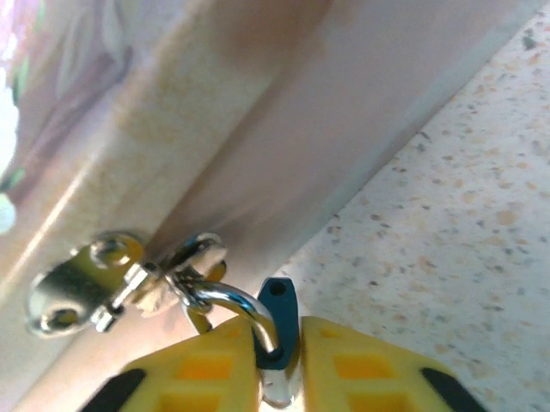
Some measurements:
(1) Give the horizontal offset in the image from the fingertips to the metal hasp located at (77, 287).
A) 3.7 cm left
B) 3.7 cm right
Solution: A
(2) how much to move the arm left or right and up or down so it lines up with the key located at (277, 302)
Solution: 0.1 cm left / 1.2 cm up
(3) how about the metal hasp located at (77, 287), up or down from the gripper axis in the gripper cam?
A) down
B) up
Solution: B
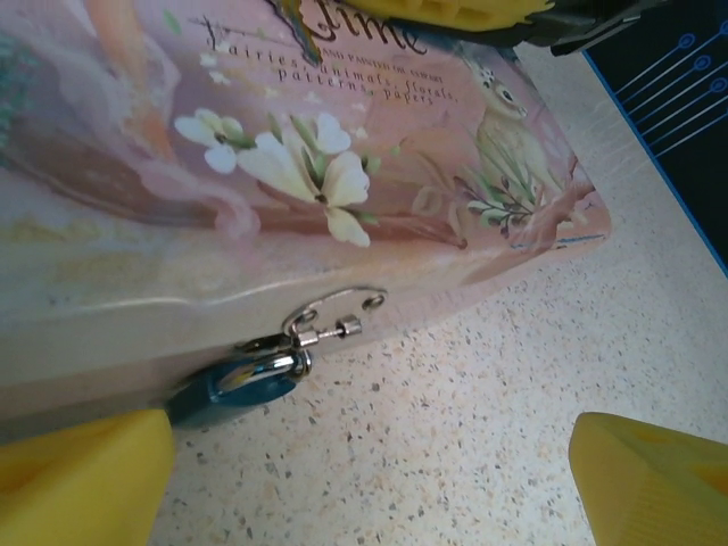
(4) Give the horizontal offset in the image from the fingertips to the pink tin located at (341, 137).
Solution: 0.6 cm left
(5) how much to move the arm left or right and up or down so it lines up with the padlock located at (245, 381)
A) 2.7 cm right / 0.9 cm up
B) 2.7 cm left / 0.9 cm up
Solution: B
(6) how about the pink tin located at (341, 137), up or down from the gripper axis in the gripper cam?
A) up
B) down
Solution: A
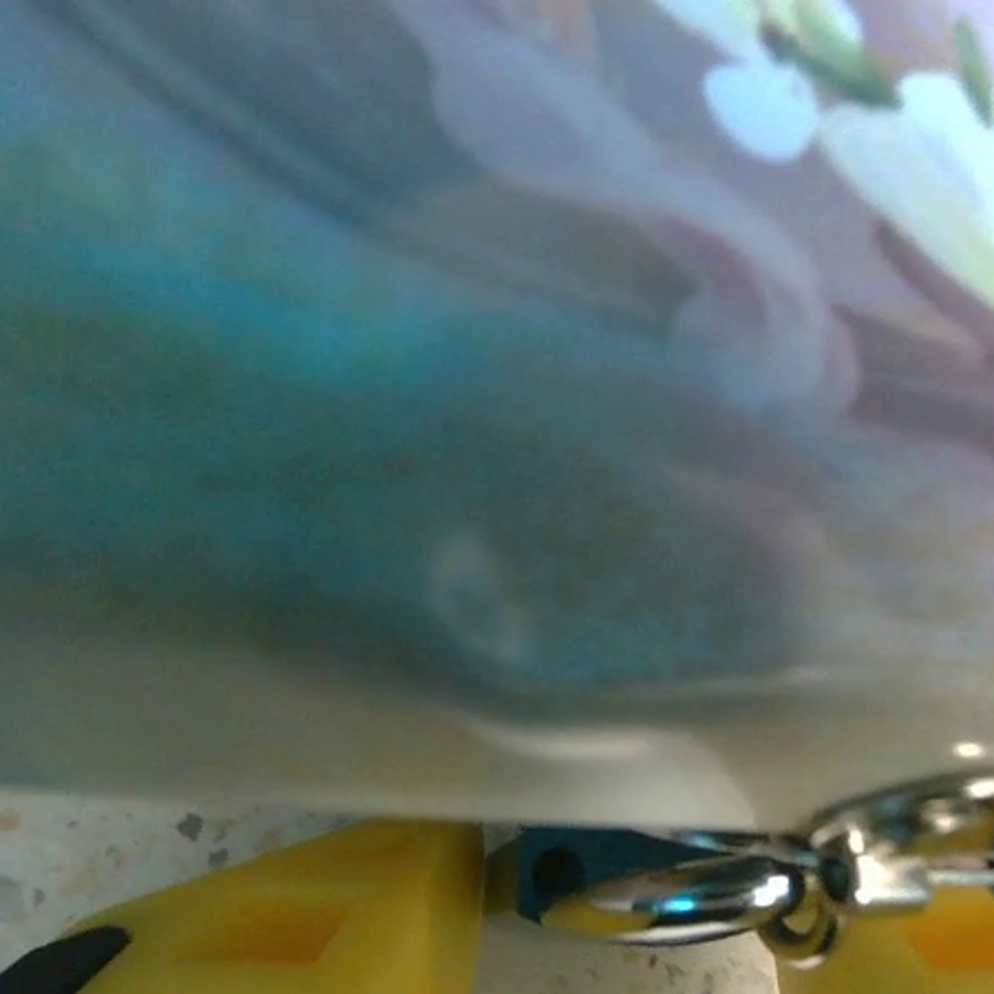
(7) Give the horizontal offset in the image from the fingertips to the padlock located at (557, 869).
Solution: 0.7 cm left
